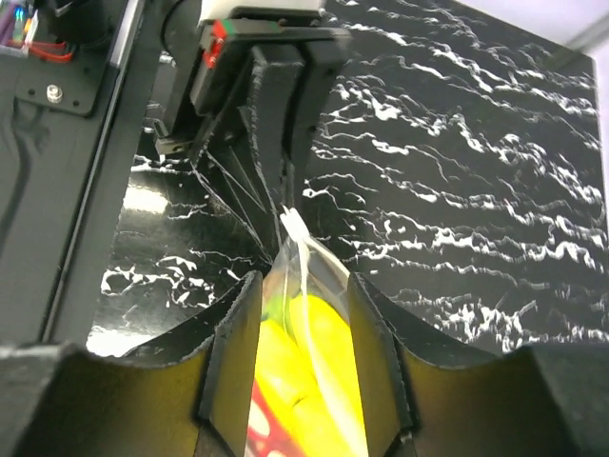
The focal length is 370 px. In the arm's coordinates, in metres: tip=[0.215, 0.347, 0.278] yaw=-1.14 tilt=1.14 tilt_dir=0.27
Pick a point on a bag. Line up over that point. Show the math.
Bag: pixel (305, 409)
Where the gripper would land: (225, 310)
Offset right in the picture: about 0.026 m
Offset up in the picture: about -0.064 m
Picture right, in the arm's axes = (cos(yaw), sin(yaw)) = (cos(-1.14), sin(-1.14)) = (0.418, -0.909)
Picture up, in the arm's axes = (-sin(yaw), cos(yaw)) = (0.909, 0.418)
Move = offset right * picture right + offset up * picture up = 0.026 * (0.418, -0.909) + (-0.064) * (0.909, 0.418) = (-0.047, -0.050) m
Target = tip + move = (0.215, 0.347) + (-0.047, -0.050) = (0.168, 0.297) m
Distance to move = sqrt((-0.047)^2 + (-0.050)^2) = 0.069 m
Lined up before moving (within 0.02 m)? 0.069 >= 0.02, so no
